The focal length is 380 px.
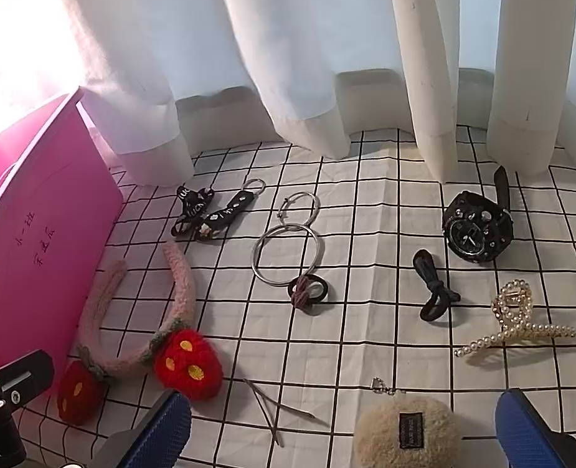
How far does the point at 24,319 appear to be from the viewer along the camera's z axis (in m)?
0.317

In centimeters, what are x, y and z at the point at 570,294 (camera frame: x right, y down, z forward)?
(25.8, 4.7, 28.1)

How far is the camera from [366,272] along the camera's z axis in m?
0.349

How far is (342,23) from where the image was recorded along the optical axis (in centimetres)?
39.0

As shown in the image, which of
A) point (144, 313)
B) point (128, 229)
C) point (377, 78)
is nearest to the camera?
point (144, 313)

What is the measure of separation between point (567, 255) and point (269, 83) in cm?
35.6

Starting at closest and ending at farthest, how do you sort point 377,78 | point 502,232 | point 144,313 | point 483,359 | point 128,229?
1. point 483,359
2. point 502,232
3. point 144,313
4. point 377,78
5. point 128,229

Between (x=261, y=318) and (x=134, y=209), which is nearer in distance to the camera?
(x=261, y=318)

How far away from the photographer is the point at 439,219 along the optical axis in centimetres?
37.1

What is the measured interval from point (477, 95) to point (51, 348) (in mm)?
575

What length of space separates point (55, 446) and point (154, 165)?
366mm

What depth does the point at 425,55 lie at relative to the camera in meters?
0.292

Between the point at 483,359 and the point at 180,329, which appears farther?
the point at 180,329

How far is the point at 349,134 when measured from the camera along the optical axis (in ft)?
1.622

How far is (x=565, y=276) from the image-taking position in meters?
0.293

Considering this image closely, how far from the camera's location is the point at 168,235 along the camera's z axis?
456 millimetres

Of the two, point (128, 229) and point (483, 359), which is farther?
point (128, 229)

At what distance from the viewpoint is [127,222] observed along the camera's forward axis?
0.495 m

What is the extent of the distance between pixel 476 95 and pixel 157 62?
15.31 inches

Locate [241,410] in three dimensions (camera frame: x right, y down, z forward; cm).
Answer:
(-4.2, 14.5, 29.6)

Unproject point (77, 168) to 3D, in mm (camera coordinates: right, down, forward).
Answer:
(-258, -88, 416)

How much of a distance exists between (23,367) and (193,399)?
0.191 m

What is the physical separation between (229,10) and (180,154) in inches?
8.07
